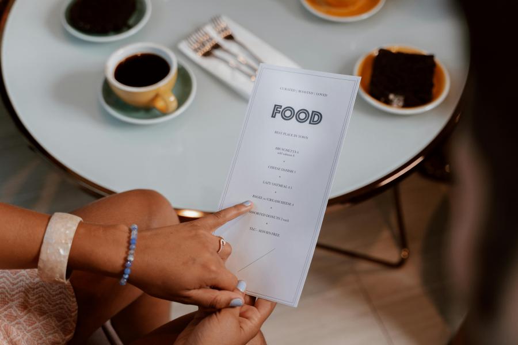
In camera coordinates, the white menu card has a depth of 737mm.
In camera coordinates, the white cuff bracelet near (57, 247) has a depth of 717mm.
In camera coordinates, the white folded napkin has a depth of 903mm.
In camera coordinates, the yellow coffee cup near (146, 92) has a depth of 851mm.
In camera coordinates, the surface at (79, 125) has a depth of 881mm.
In camera coordinates, the surface at (445, 15) has a depth of 956mm.
The estimated depth of the surface at (334, 60) from the camera is 916mm.
